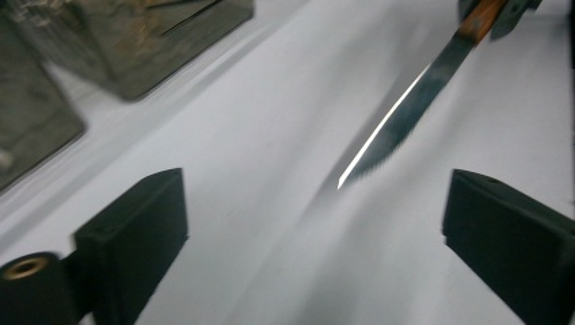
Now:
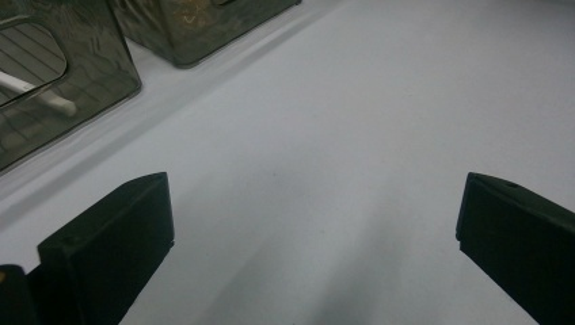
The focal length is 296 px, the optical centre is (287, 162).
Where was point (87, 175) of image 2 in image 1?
[29, 234]
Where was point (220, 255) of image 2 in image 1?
[178, 308]
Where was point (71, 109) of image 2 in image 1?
[7, 161]
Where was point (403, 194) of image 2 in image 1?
[362, 218]
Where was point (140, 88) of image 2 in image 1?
[84, 129]
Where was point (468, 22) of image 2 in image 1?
[420, 25]
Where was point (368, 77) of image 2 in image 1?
[323, 94]
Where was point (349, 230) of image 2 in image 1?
[309, 265]
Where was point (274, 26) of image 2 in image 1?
[226, 45]
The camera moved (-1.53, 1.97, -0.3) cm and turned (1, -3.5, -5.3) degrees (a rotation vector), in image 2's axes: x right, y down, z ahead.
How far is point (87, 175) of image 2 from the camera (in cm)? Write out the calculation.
Match in image 1: (29, 234)
Lens distortion: small
Without the rotation = (29, 234) rotated by (-1, 3.5, 5.3) degrees = (53, 214)
Disparity in y = 214 − 175 = 39 px
Pixels from centre = 214 − 162 = 52 px
Depth = (focal length × move down − pixels from centre × move ahead) / disparity = (296 × 1.97 − 52 × (-0.3)) / 39 = (583.12 − (-15.6)) / 39 = 598.72 / 39 = 15.4 cm
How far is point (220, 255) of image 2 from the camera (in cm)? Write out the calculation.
Match in image 1: (178, 308)
Lens distortion: small
Without the rotation = (178, 308) rotated by (-1, 3.5, 5.3) degrees = (184, 301)
Disparity in y = 301 − 255 = 46 px
Pixels from centre = 301 − 162 = 139 px
Depth = (focal length × move down − pixels from centre × move ahead) / disparity = (296 × 1.97 − 139 × (-0.3)) / 46 = (583.12 − (-41.7)) / 46 = 624.82 / 46 = 13.6 cm
